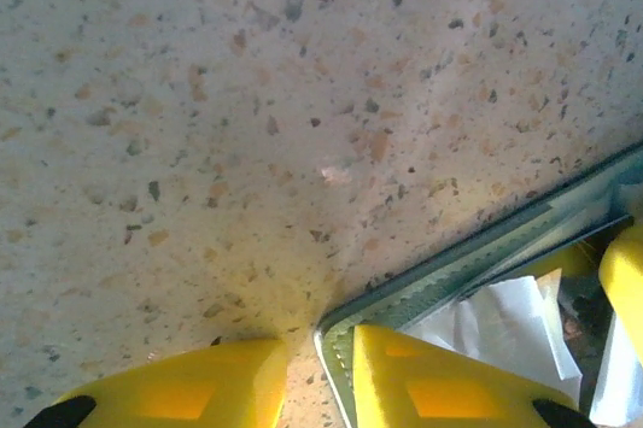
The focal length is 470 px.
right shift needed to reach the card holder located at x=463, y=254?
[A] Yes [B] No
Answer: A
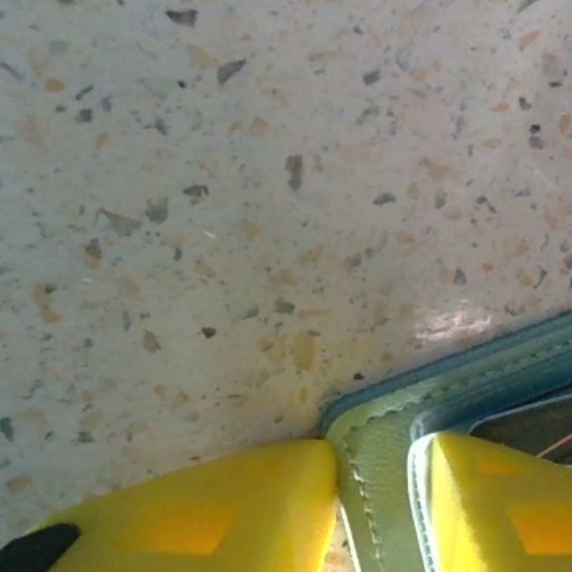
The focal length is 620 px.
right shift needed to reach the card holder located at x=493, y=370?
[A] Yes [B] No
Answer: A
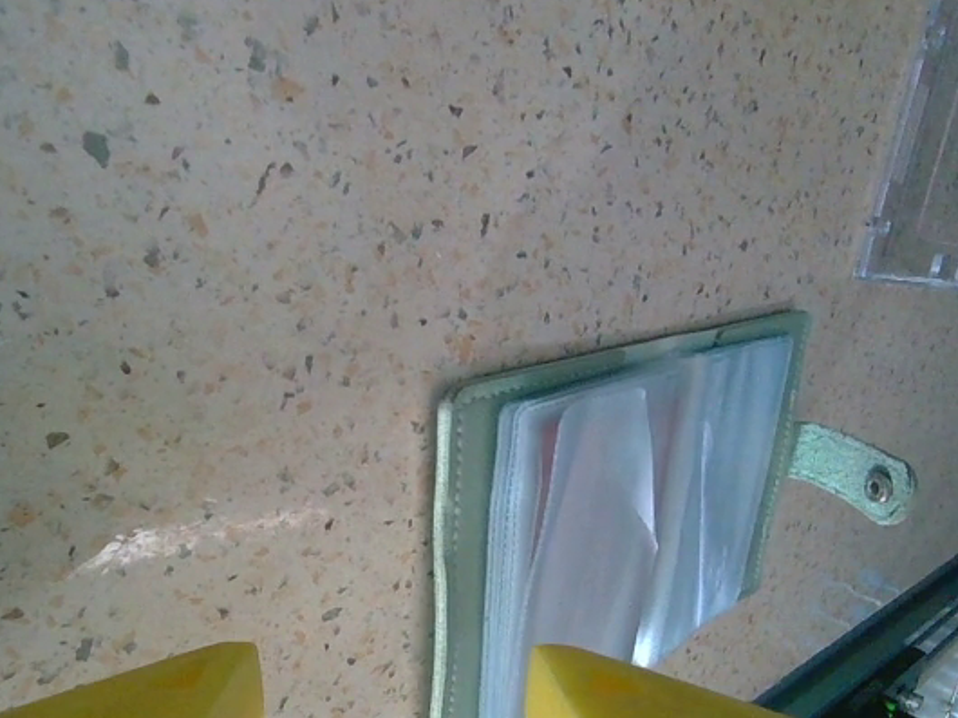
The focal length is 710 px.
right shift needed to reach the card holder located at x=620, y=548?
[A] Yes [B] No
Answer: A
